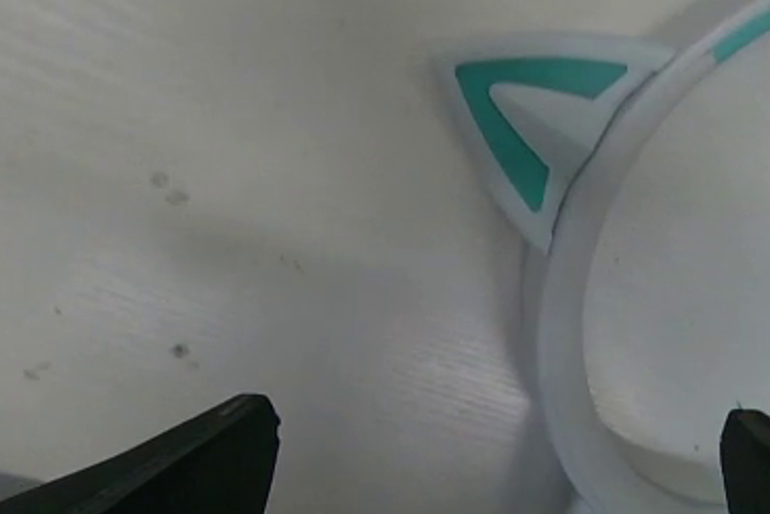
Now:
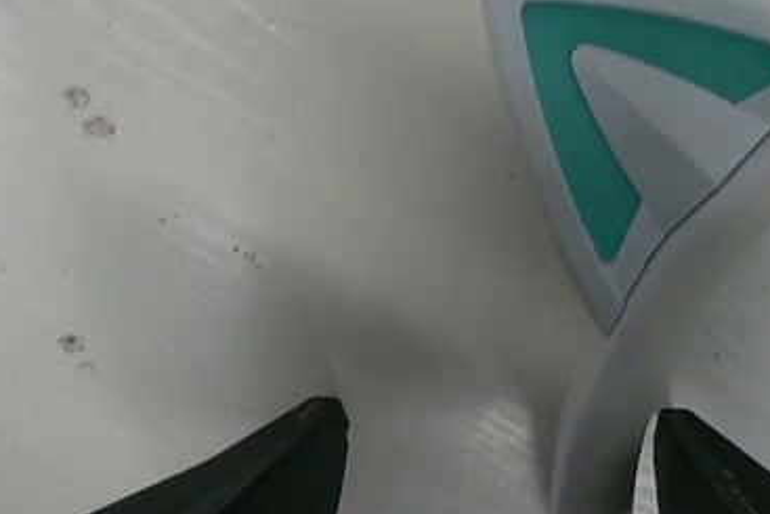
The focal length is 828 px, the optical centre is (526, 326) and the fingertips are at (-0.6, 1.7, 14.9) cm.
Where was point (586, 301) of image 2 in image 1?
[527, 239]
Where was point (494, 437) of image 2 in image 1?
[480, 348]
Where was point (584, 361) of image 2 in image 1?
[533, 280]
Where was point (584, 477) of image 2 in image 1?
[549, 359]
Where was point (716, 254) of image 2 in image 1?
[602, 195]
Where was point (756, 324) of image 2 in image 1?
[636, 232]
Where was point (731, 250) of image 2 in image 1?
[610, 190]
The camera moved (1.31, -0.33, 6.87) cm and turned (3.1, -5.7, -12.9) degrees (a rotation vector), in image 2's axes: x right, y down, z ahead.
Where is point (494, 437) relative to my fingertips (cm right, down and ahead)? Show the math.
In image 1: (480, 348)
Lens distortion: small
With the camera's turn undone = (480, 348) rotated by (-3.1, 5.7, 12.9) degrees = (553, 391)
Parallax in x = 553 − 494 = 59 px
Pixels from centre = 553 − 526 = 27 px
Depth = (focal length × move right − pixels from centre × move ahead) ÷ parallax = (828 × 1.31 − 27 × 6.87) ÷ 59 = (1084.68 − 185.49) ÷ 59 = 899.19 ÷ 59 = 15.2 cm
Right of the camera = (x − centre x) × depth ÷ focal length = (494 − 526) × 15.2 ÷ 828 = -0.6 cm
Down from the camera = (y − centre y) × depth ÷ focal length = (437 − 326) × 15.2 ÷ 828 = 2.0 cm
Offset = (right, down, depth) − fingertips = (-0.6, 2.0, 15.2) − (-0.6, 1.7, 14.9) = (0.0, 0.3, 0.3) cm
Between the fingers? yes
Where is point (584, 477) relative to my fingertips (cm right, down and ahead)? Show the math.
In image 1: (549, 359)
Lens distortion: small
With the camera's turn undone = (549, 359) rotated by (-3.1, 5.7, 12.9) degrees = (618, 418)
Parallax in y = 418 − 477 = -59 px
Pixels from centre = 418 − 326 = 92 px
Depth = (focal length × move down − pixels from centre × move ahead) ÷ parallax = (828 × (-0.33) − 92 × 6.87) ÷ (-59) = (-273.24 − 632.04) ÷ (-59) = -905.28 ÷ (-59) = 15.3 cm
Right of the camera = (x − centre x) × depth ÷ focal length = (584 − 526) × 15.3 ÷ 828 = 1.1 cm
Down from the camera = (y − centre y) × depth ÷ focal length = (477 − 326) × 15.3 ÷ 828 = 2.8 cm
Offset = (right, down, depth) − fingertips = (1.1, 2.8, 15.3) − (-0.6, 1.7, 14.9) = (1.7, 1.1, 0.4) cm
Between the fingers? yes
